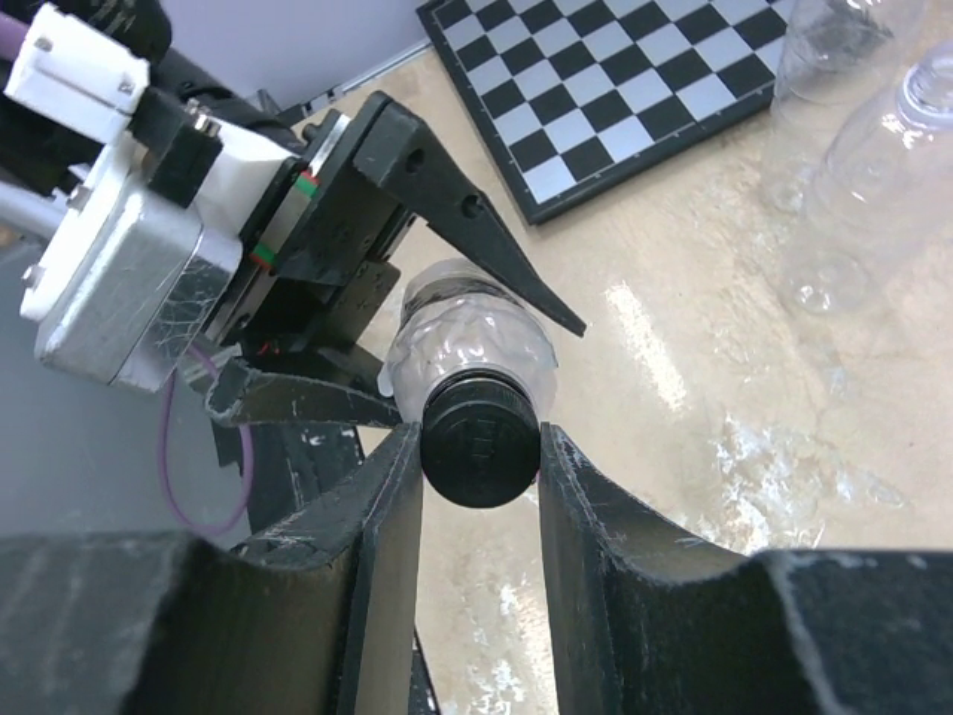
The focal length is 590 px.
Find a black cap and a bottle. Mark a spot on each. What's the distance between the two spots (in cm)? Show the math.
Black cap: at (481, 428), depth: about 14.2 cm
Bottle: at (845, 45), depth: about 31.1 cm
Gap in the image plane: about 27.0 cm
Depth gap = 31.1 - 14.2 = 16.9 cm
Distance = sqrt(gap in the image plane^2 + depth gap^2) = sqrt(27.0^2 + 16.9^2) = 31.9 cm
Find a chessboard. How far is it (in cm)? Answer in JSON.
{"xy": [584, 93], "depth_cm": 51.4}
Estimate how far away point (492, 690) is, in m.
0.389
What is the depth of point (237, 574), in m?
0.033
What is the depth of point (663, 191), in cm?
48.4
